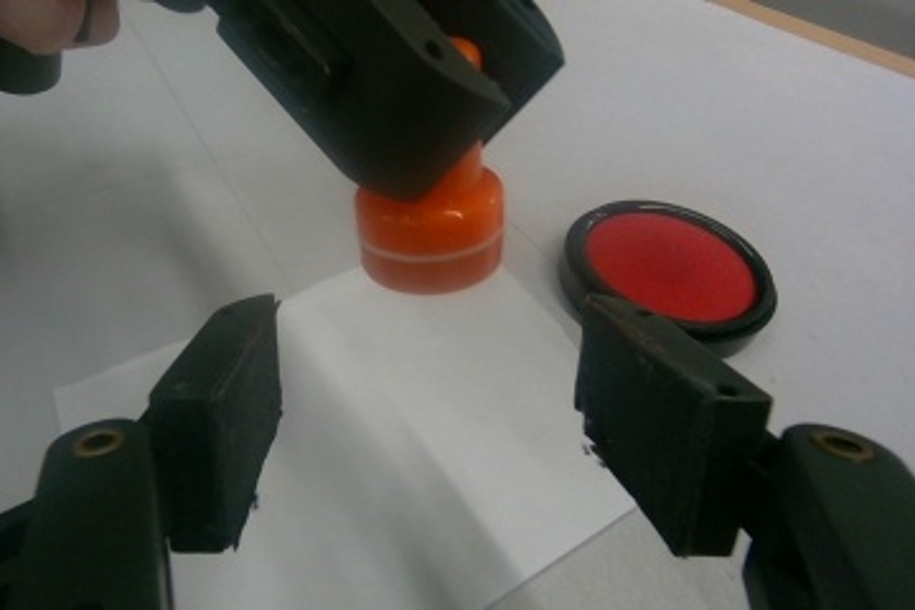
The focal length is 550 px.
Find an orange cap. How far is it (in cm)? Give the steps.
Pixel: (430, 240)
Edges: (362, 257), (502, 203)
Size in pixels = sqrt((502 - 362)^2 + (257 - 203)^2) = 150 px
Physical size ≈ 2.4 cm
Depth = focal length * physical size / size in pixels = 550 * 2.4 / 150 = 8.8 cm
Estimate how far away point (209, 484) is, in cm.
7.1
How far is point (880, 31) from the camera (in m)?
1.217
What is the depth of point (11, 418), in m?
0.155
